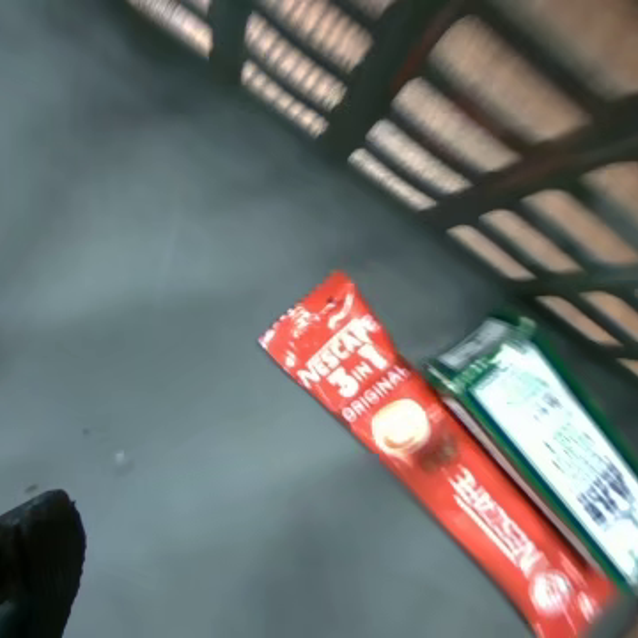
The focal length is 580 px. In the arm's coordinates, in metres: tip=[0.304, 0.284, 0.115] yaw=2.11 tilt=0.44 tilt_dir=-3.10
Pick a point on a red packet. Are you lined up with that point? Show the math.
Red packet: pixel (330, 344)
Spot straight below the gripper: (314, 404)
Offset right in the picture ~ 0.005 m
Offset up in the picture ~ 0.020 m
Picture right, in the arm's axes = (cos(yaw), sin(yaw)) = (cos(2.11), sin(2.11)) = (-0.513, 0.858)
Picture up, in the arm's axes = (-sin(yaw), cos(yaw)) = (-0.858, -0.513)
Move = offset right * picture right + offset up * picture up = 0.005 * (-0.513, 0.858) + 0.020 * (-0.858, -0.513) = (-0.020, -0.006) m
Goal = tip + move = (0.304, 0.284) + (-0.020, -0.006) = (0.284, 0.278) m
Length of the move = sqrt((-0.020)**2 + (-0.006)**2) = 0.021 m
Lined up (within 0.02 m)? 0.021 >= 0.02, so no
